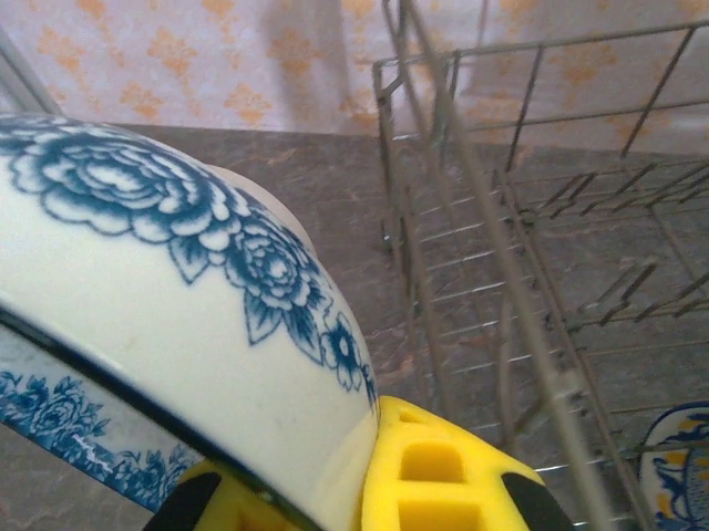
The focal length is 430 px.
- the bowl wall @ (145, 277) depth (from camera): 0.049 m
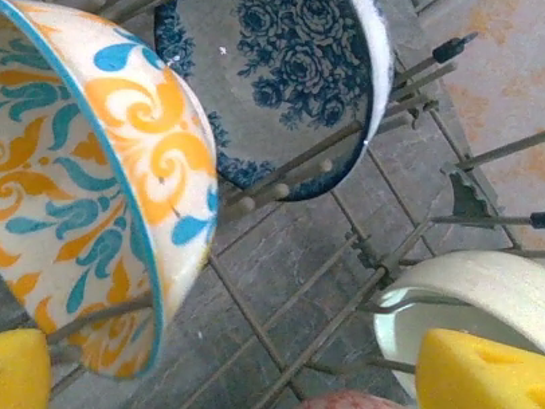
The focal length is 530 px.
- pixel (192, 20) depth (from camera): 0.239 m
